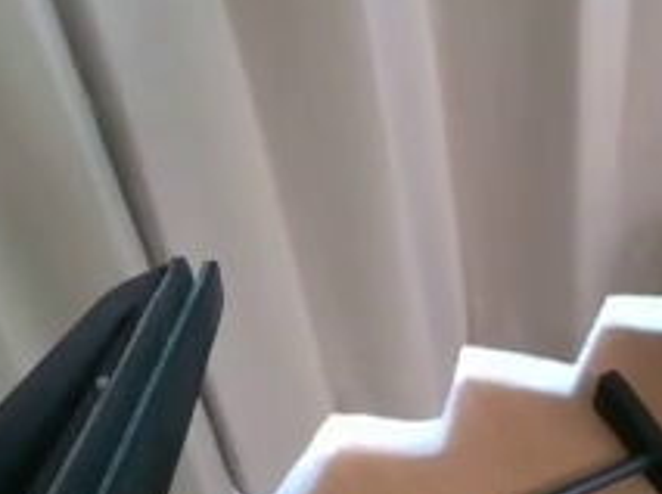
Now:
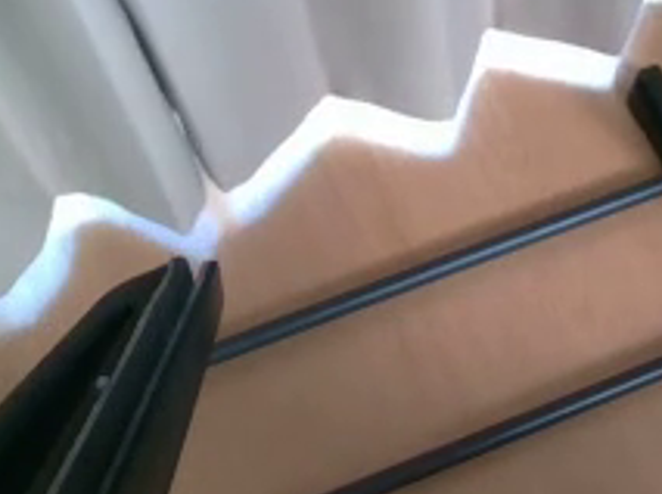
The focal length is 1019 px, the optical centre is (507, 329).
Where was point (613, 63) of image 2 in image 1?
[575, 371]
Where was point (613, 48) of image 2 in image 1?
[572, 356]
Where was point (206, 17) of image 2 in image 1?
[237, 343]
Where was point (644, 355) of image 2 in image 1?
out of view
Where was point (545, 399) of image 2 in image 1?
out of view
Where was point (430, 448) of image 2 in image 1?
out of view
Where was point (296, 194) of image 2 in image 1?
out of view
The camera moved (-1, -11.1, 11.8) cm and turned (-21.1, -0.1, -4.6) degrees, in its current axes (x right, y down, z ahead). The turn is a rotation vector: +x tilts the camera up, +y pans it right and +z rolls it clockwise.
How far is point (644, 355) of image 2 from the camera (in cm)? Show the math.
In image 1: out of view, so can't triangulate
Estimated depth ~ 91.6 cm
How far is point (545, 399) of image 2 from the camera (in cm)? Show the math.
In image 1: out of view, so can't triangulate
Estimated depth ~ 89.8 cm
